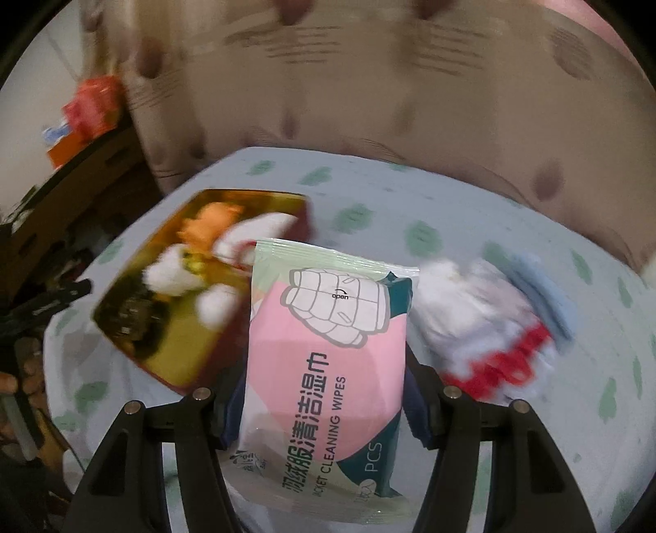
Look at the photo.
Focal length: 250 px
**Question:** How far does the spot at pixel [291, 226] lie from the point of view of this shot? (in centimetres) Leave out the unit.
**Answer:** 24.4

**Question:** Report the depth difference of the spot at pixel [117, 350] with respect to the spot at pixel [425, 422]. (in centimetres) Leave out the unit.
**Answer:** 14.2

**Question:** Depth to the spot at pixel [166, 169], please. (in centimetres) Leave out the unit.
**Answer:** 58.6

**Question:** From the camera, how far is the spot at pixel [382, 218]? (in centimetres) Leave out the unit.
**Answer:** 31.9

